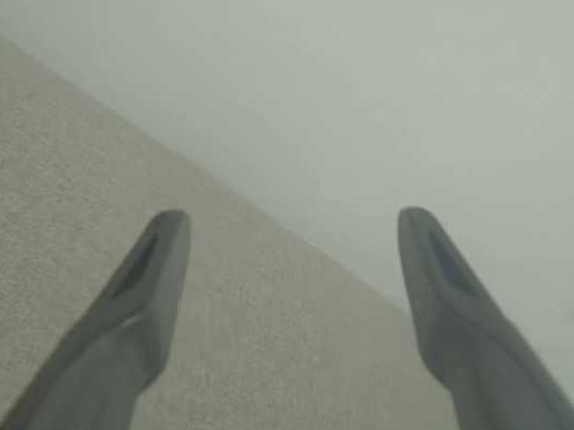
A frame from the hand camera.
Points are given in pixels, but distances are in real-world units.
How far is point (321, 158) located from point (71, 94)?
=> 0.321 meters.
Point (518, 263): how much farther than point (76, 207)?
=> 0.450 meters.
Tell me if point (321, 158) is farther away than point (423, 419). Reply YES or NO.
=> YES.
